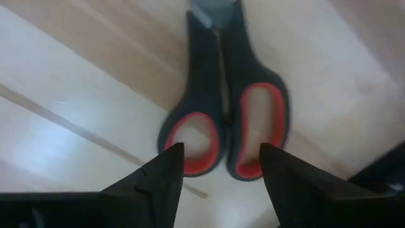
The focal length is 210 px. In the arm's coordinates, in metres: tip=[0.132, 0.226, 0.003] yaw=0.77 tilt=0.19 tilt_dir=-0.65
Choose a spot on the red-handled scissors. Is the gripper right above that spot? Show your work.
Red-handled scissors: pixel (221, 127)
Spot straight below the gripper: (220, 135)
Error right in the picture ≈ 0.001 m
Error up in the picture ≈ 0.005 m
Picture right, in the arm's axes = (cos(yaw), sin(yaw)) = (cos(0.77), sin(0.77)) = (0.718, 0.696)
Picture up, in the arm's axes = (-sin(yaw), cos(yaw)) = (-0.696, 0.718)
Move = error right × picture right + error up × picture up = 0.001 × (0.718, 0.696) + 0.005 × (-0.696, 0.718) = (-0.003, 0.004) m
Target = tip + move = (0.132, 0.226) + (-0.003, 0.004) = (0.129, 0.230) m
Distance to move = √((-0.003)² + 0.004²) = 0.005 m
Lined up (within 0.02 m)? 0.005 < 0.02, so yes
